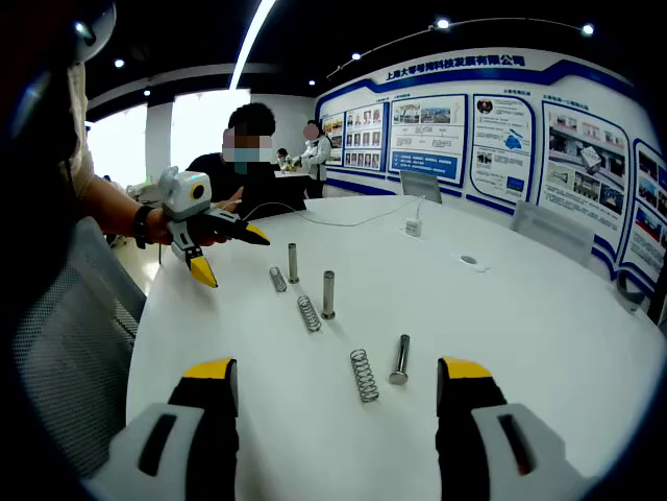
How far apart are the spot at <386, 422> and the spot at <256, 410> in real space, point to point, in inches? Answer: I'd say 4.0 inches.
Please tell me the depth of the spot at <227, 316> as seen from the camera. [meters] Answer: 0.237 meters from the camera.
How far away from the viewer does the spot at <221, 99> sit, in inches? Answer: Roughly 117.4 inches from the viewpoint.
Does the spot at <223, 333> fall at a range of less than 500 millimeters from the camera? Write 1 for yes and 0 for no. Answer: 1
